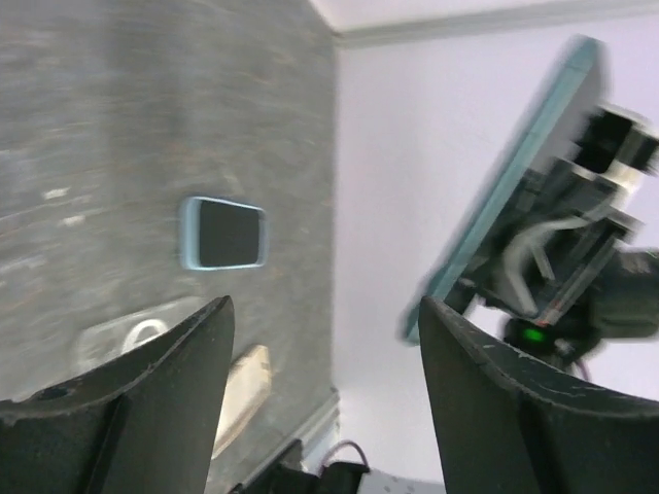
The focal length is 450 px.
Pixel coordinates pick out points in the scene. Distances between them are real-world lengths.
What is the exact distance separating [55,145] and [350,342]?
699 millimetres

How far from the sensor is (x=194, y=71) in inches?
18.24

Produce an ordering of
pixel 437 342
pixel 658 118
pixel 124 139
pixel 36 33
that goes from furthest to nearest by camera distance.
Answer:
1. pixel 658 118
2. pixel 124 139
3. pixel 36 33
4. pixel 437 342

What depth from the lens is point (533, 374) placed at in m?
0.082

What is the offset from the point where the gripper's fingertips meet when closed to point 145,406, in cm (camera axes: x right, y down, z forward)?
(-3.0, 0.8, -7.4)

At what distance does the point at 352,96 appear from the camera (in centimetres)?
89.9

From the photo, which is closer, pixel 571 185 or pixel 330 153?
pixel 571 185

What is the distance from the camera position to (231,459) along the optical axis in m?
0.550

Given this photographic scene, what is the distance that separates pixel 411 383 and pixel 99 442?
878mm

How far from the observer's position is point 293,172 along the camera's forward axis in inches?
27.56

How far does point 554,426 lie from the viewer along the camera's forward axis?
0.191 feet

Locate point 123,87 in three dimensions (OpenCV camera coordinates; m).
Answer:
(-0.175, -0.135, 0.376)

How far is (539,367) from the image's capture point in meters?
0.087

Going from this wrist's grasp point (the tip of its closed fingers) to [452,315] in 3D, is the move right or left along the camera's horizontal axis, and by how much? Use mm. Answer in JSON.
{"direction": "right", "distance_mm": 35}

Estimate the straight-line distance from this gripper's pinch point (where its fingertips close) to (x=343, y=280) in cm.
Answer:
76.7

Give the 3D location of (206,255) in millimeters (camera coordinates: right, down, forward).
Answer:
(-134, 10, 486)

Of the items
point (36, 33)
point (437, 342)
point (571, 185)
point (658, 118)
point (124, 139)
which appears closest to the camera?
point (437, 342)

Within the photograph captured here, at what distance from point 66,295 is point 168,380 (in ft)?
0.971

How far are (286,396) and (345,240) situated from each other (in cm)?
34.3

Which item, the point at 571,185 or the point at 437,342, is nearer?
the point at 437,342

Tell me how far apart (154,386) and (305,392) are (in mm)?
724

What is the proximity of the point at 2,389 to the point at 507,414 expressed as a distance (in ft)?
1.090

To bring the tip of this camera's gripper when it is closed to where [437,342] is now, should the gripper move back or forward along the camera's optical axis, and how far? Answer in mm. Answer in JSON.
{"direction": "back", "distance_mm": 29}

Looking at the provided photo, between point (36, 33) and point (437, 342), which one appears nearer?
point (437, 342)

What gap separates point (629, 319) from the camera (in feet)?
1.041

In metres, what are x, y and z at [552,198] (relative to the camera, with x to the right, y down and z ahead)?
(0.139, -0.031, 0.276)

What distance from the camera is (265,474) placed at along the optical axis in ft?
2.067
